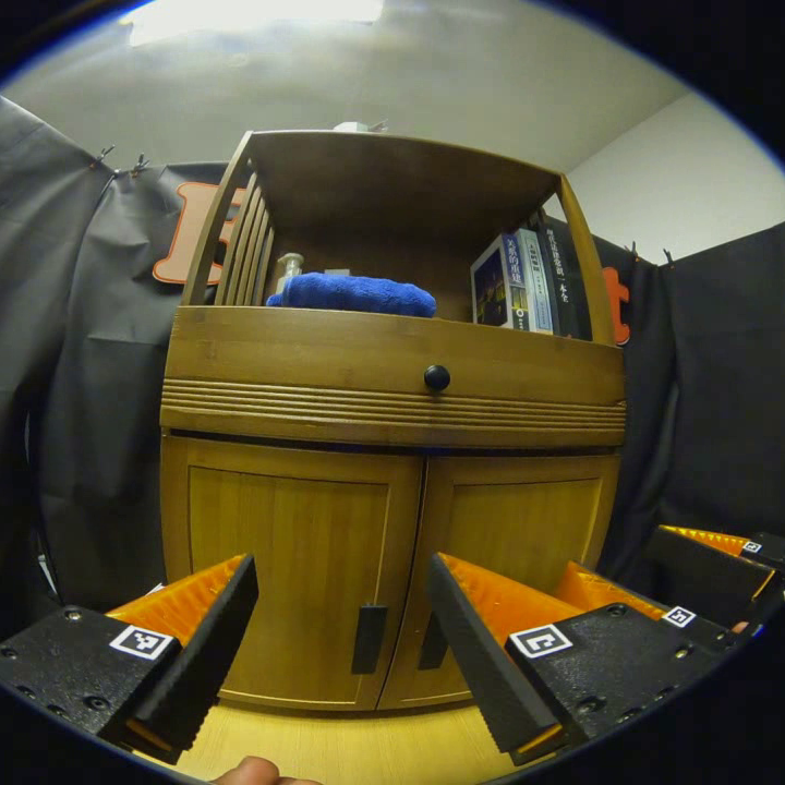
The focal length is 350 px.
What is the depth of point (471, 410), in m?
0.329
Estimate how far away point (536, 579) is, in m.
0.329
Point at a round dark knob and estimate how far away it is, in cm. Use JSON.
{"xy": [438, 377], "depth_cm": 32.3}
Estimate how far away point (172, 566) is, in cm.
31.6
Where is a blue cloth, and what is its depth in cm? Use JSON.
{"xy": [341, 292], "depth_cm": 37.9}
